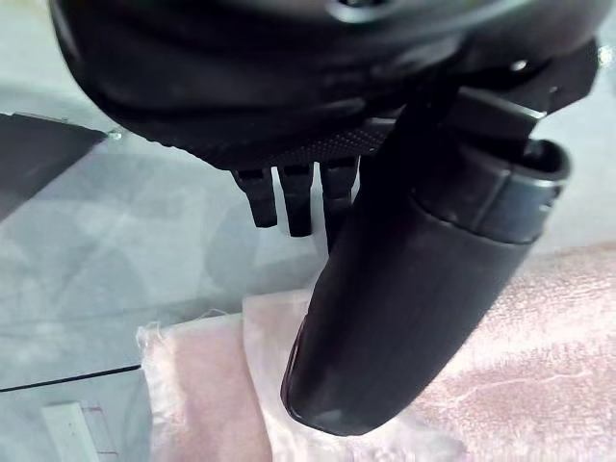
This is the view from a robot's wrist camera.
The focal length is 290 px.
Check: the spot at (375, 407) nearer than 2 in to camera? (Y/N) N
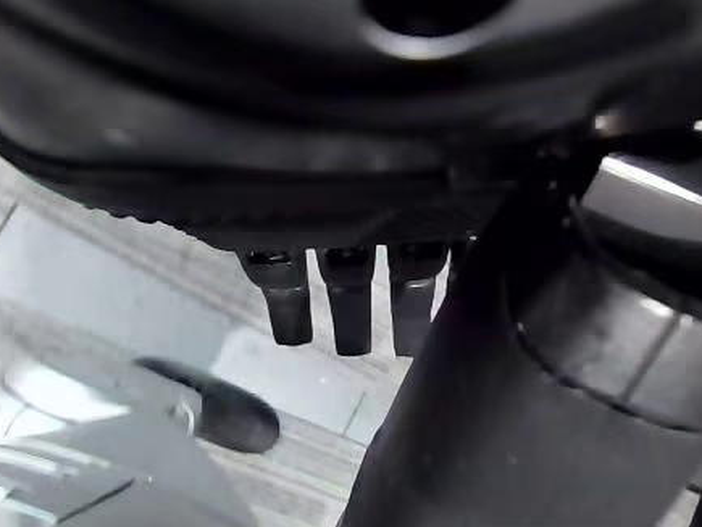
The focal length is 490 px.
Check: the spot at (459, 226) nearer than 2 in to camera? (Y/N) N
